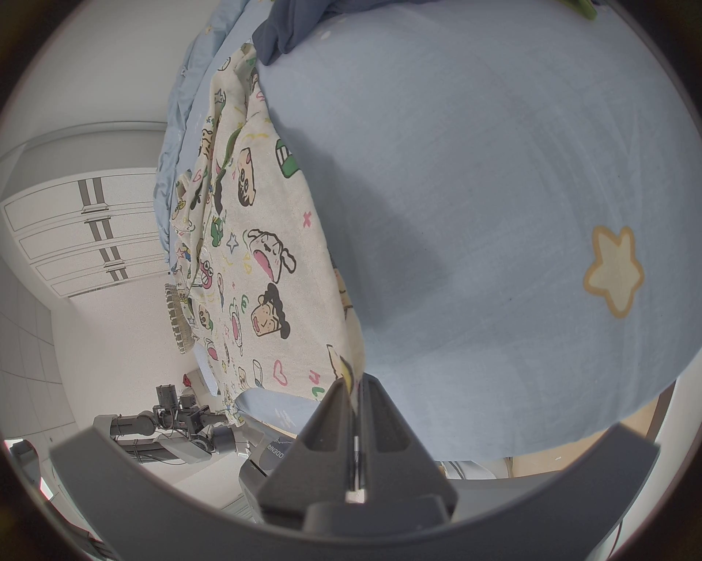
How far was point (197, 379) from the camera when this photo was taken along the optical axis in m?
2.24

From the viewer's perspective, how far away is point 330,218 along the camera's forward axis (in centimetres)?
11.2

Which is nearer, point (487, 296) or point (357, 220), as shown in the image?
point (487, 296)

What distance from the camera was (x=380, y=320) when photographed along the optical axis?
105 mm

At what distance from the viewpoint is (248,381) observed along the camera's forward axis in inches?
8.23

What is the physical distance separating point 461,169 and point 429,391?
4.47 inches

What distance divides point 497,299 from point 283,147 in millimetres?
149

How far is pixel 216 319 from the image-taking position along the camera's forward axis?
0.26m

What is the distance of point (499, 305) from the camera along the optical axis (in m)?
0.07

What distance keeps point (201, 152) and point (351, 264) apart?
30.2 cm

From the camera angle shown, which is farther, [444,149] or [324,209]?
[324,209]

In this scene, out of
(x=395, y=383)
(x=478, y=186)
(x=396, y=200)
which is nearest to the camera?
(x=478, y=186)

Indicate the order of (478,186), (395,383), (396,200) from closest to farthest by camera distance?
(478,186)
(396,200)
(395,383)

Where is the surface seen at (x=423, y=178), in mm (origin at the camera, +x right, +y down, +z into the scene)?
(33, -47, 77)

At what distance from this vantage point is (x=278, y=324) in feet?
0.47

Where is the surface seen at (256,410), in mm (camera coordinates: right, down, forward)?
(-183, 250, 301)

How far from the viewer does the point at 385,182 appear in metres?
0.09

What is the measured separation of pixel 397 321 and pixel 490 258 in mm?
55

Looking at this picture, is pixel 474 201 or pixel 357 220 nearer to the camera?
pixel 474 201

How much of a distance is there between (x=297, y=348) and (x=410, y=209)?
0.12 metres

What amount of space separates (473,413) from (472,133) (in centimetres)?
13.8

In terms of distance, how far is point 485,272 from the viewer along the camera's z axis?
0.228 ft

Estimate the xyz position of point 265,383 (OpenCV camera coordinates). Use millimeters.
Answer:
(-90, 108, 177)
